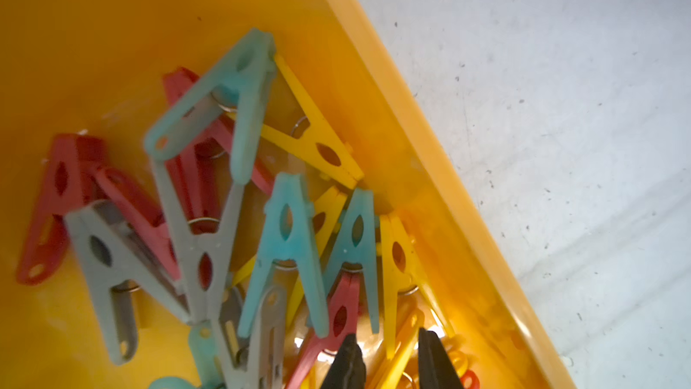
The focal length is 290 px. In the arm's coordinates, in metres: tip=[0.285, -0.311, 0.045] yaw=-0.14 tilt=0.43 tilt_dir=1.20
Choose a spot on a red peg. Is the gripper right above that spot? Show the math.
Red peg: pixel (69, 190)
Where the gripper would land: (374, 306)
Error right in the image ≈ -0.113 m
Error up in the image ≈ 0.047 m
Image right, in the arm's axes = (cos(yaw), sin(yaw)) = (cos(-0.14), sin(-0.14)) = (0.990, -0.140)
Image up, in the arm's axes = (-sin(yaw), cos(yaw)) = (0.140, 0.990)
Move = error right · image right + error up · image up = -0.113 · (0.990, -0.140) + 0.047 · (0.140, 0.990) = (-0.105, 0.062) m
Goal = tip + move = (0.285, -0.311) + (-0.105, 0.062) = (0.180, -0.249) m
Distance to move = √((-0.105)² + 0.062²) = 0.122 m
Lined up (within 0.02 m)? 0.122 ≥ 0.02, so no
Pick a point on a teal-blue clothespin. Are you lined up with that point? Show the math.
Teal-blue clothespin: pixel (353, 249)
Where the gripper would land: (374, 306)
Error right in the image ≈ -0.008 m
Error up in the image ≈ 0.022 m
Image right, in the arm's axes = (cos(yaw), sin(yaw)) = (cos(-0.14), sin(-0.14)) = (0.990, -0.140)
Image up, in the arm's axes = (-sin(yaw), cos(yaw)) = (0.140, 0.990)
Move = error right · image right + error up · image up = -0.008 · (0.990, -0.140) + 0.022 · (0.140, 0.990) = (-0.005, 0.023) m
Goal = tip + move = (0.285, -0.311) + (-0.005, 0.023) = (0.280, -0.288) m
Distance to move = √((-0.005)² + 0.023²) = 0.024 m
Lined up (within 0.02 m)? 0.024 ≥ 0.02, so no
